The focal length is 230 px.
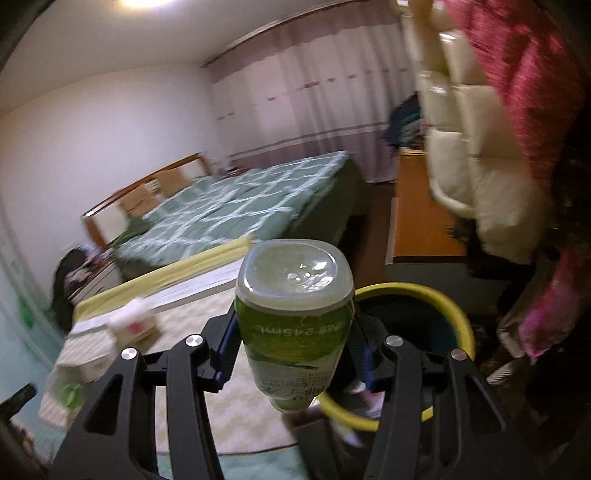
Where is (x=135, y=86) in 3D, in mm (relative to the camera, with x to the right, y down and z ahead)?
(-2101, -2061, 1919)

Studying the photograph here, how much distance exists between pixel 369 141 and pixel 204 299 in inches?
108.58

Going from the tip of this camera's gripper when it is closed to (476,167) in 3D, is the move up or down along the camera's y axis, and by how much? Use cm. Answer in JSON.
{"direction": "up", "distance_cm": 12.2}

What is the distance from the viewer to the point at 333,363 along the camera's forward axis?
9.9cm

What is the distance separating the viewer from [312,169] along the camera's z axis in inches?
67.06

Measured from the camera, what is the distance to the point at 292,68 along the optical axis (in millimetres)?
2382

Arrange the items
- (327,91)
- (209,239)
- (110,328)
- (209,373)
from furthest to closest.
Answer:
1. (327,91)
2. (209,239)
3. (110,328)
4. (209,373)

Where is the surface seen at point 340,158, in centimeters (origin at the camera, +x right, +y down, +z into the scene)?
(40.5, -71.4, 183.8)

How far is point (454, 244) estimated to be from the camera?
0.536 metres

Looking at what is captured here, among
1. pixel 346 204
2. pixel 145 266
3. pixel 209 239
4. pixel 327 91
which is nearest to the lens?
pixel 209 239

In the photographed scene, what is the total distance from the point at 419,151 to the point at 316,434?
72.08 inches

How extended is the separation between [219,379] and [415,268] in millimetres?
619

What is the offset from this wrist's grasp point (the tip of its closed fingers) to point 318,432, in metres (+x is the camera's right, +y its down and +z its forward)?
(0.024, 0.156, 0.038)

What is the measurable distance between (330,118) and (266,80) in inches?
43.28

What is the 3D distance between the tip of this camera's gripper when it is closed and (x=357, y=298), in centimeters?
24.4

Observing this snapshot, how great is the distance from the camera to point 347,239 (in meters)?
1.861

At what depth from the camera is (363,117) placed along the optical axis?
7.912 ft

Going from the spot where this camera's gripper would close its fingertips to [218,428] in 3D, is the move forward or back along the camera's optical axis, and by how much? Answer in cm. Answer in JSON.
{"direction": "forward", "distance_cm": 3.5}

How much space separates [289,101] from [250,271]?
322.5 centimetres

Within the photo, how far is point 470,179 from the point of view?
0.229m

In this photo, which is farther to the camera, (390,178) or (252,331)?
(390,178)

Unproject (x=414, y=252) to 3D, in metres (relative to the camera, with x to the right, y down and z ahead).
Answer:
(0.342, 0.031, 0.573)

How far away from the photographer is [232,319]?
9.4 centimetres

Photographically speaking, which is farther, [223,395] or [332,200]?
[332,200]

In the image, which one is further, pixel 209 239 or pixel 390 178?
pixel 390 178

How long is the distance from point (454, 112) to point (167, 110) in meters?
3.409

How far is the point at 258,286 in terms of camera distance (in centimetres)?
8.9
